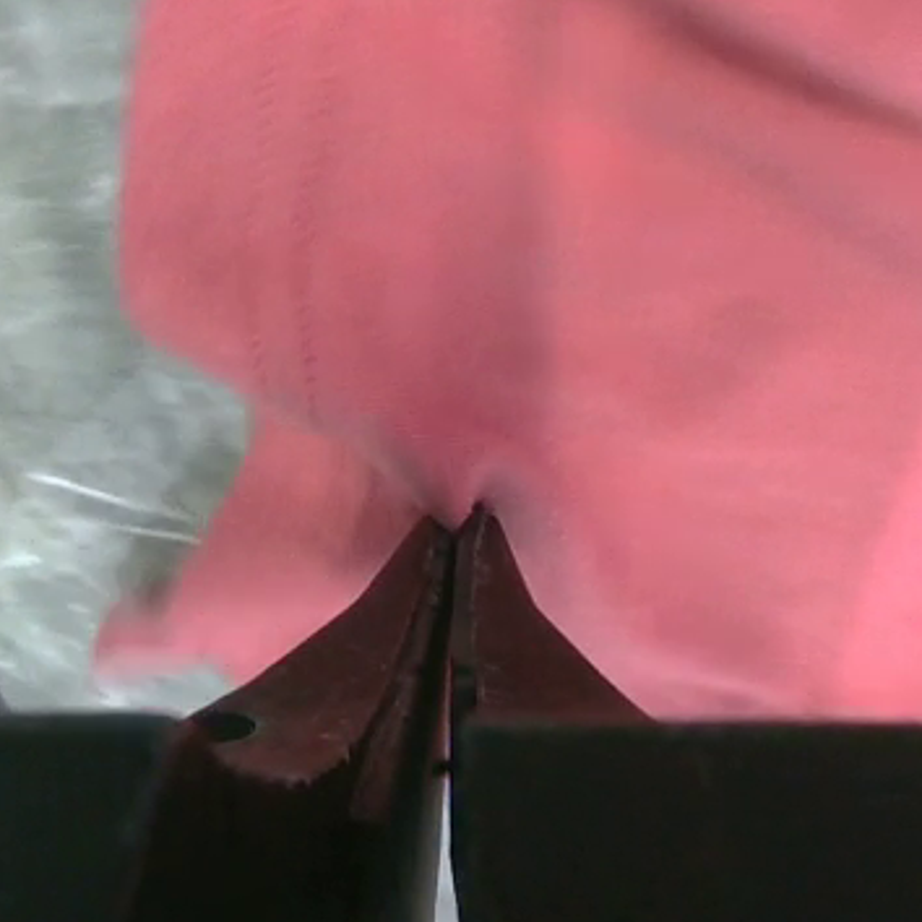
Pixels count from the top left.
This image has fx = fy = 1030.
sideways move needed to align with the red cloth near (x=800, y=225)?
Right: 4.6 cm

How much reach is still needed along the approach axis to get level with the red cloth?
2.6 cm

